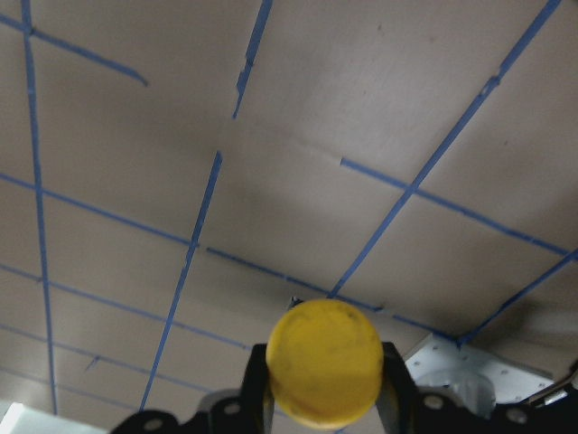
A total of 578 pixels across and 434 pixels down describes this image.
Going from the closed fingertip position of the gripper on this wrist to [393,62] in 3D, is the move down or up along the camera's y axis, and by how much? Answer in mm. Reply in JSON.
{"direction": "up", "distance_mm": 215}

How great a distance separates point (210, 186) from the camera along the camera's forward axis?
57.2cm

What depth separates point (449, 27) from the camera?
39.8 cm

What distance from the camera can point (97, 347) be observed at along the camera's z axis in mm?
932

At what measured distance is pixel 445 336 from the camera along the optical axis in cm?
72.7

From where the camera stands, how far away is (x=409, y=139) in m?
0.484

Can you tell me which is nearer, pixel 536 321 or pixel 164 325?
pixel 536 321

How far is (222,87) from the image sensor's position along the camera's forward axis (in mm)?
472

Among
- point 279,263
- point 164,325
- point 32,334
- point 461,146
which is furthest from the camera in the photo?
point 32,334

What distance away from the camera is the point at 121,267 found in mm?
721

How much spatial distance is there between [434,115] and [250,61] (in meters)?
0.208

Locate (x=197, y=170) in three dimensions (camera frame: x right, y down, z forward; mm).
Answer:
(-124, -62, 557)

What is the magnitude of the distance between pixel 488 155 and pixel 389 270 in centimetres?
22.9

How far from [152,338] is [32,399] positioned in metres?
0.615

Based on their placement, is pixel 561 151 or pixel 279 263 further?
pixel 279 263

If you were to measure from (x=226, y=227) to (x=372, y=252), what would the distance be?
0.218 metres

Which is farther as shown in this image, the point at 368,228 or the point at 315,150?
the point at 368,228

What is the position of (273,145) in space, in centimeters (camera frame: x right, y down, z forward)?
(-2.2, -8.8, 51.3)

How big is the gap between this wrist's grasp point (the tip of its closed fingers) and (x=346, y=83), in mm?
355

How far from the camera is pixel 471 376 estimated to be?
74.5 centimetres

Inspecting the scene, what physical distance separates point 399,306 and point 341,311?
0.583m

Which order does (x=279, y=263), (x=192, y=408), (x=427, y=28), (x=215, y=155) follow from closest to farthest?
(x=427, y=28) < (x=215, y=155) < (x=279, y=263) < (x=192, y=408)

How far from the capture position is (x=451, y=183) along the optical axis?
0.516 metres

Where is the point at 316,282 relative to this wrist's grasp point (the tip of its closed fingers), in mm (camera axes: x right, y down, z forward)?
(30, 48, 518)

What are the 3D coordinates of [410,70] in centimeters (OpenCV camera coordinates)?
(12.3, -15.1, 43.1)

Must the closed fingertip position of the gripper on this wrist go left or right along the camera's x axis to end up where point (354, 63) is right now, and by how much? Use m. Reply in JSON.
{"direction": "right", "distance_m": 0.054}

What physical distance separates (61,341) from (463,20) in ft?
3.215
